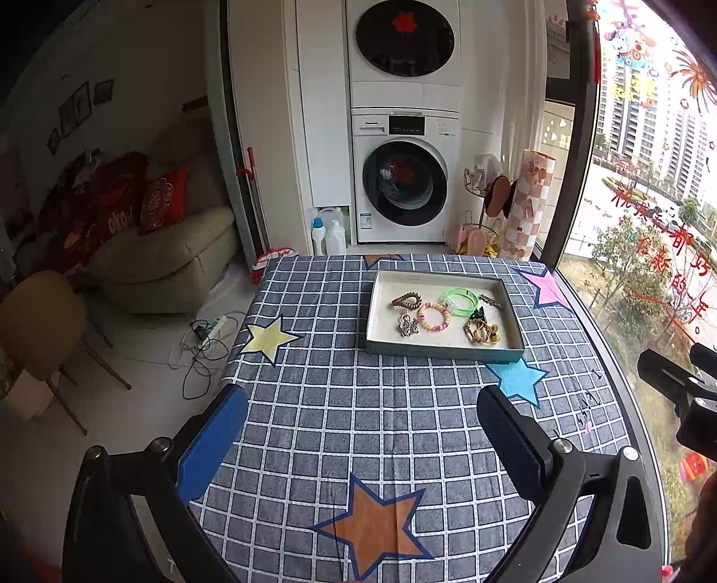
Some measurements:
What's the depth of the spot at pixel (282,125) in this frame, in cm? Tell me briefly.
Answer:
Around 100.1 centimeters.
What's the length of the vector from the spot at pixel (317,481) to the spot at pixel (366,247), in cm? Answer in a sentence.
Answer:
I get 157.7 centimeters.
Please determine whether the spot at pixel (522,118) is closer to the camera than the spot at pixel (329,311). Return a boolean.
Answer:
False
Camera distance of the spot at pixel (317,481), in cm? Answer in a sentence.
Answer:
I'd estimate 32.1 centimeters.
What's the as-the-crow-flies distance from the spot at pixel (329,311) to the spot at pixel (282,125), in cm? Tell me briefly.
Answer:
Close to 96.3 centimeters.
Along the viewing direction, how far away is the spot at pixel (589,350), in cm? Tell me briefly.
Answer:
About 44.5 centimeters from the camera.
